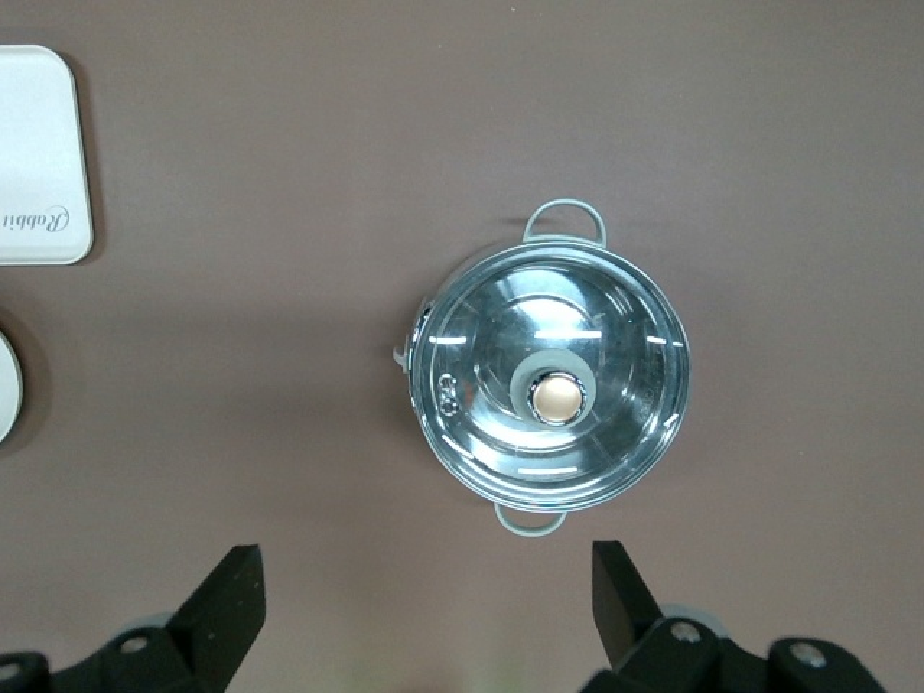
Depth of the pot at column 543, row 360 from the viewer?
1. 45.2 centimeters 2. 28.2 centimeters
1.
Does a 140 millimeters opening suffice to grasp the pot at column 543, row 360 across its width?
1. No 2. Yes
1.
